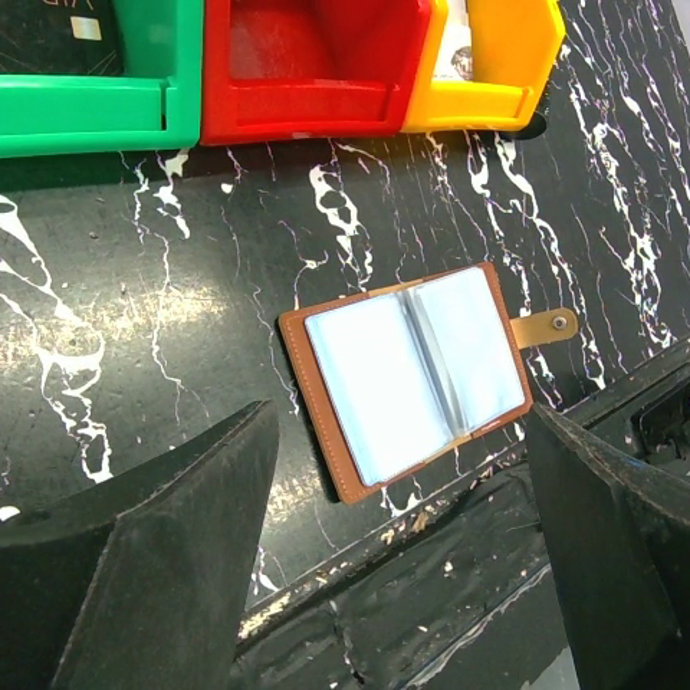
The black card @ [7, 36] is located 232 mm from the end effector's fingertips.
